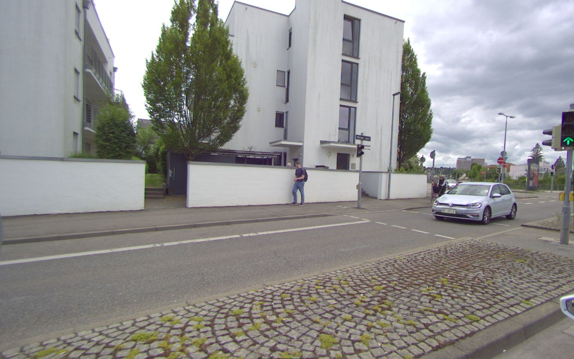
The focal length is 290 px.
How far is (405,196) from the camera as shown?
18.6m

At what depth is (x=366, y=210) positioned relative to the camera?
12681 millimetres

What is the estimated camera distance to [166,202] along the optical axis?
10925 mm

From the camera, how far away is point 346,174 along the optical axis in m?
15.9

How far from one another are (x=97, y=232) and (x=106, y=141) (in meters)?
5.92

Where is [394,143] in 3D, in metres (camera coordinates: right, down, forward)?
(7.79, -2.70, 21.73)

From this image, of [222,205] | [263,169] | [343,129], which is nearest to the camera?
[222,205]

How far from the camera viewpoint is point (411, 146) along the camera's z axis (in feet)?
73.6

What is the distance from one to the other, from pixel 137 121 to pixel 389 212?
10.9m

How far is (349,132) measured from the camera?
74.9 ft

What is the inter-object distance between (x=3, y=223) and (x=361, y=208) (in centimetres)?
1150

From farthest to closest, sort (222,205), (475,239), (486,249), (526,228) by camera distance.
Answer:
(222,205) → (526,228) → (475,239) → (486,249)

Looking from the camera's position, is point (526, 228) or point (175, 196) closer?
point (526, 228)

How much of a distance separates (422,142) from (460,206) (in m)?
13.7

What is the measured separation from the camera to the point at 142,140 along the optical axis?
3769 cm

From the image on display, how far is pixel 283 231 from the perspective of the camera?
7610 millimetres

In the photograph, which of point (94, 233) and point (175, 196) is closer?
point (94, 233)

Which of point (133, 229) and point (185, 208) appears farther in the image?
point (185, 208)

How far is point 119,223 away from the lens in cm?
759

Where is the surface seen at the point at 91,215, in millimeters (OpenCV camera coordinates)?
(-5583, 910, 8307)

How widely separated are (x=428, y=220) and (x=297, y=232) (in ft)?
17.5

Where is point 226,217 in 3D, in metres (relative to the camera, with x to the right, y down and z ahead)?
(-1.94, 1.05, 9.06)

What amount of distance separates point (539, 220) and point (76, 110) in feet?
65.4
